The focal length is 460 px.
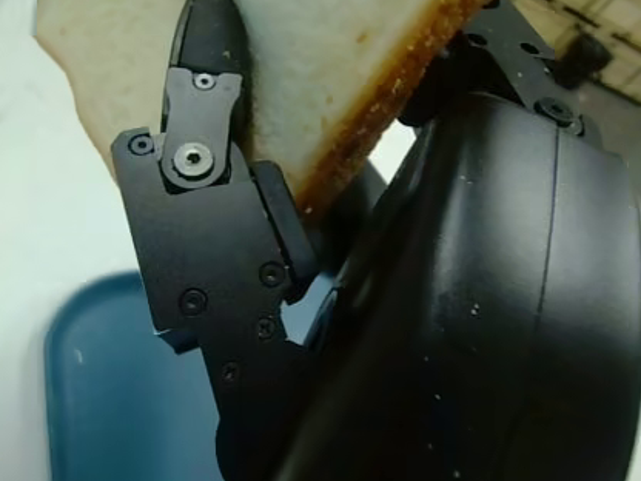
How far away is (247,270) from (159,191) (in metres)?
0.020

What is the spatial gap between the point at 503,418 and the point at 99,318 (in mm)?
200

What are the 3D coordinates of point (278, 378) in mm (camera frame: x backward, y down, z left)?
(-70, 20, 6)

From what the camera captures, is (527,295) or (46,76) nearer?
(527,295)

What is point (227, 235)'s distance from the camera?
0.246ft

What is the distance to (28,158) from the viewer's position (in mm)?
245

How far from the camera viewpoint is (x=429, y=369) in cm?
5.6

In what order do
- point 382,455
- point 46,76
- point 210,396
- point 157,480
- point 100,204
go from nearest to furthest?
1. point 382,455
2. point 157,480
3. point 210,396
4. point 100,204
5. point 46,76

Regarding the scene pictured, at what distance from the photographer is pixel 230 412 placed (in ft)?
0.226

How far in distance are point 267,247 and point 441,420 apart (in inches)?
1.41

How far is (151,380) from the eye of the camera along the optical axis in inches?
8.24

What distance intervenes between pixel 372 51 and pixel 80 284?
0.192 meters

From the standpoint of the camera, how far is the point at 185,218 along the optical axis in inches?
2.96

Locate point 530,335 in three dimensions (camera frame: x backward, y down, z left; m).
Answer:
(-0.058, 0.011, -0.026)

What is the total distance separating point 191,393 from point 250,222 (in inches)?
6.41

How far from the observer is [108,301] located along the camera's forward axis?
21.9cm

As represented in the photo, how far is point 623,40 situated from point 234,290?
447.3cm

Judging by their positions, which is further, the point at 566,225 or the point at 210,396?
the point at 210,396

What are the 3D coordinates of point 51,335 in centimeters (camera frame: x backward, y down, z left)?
(-19.6, 3.9, 11.2)

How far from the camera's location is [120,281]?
22.2cm

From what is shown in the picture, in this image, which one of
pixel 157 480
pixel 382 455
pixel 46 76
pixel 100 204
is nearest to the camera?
pixel 382 455

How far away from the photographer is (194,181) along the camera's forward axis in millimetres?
77

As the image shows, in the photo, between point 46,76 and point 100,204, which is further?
point 46,76
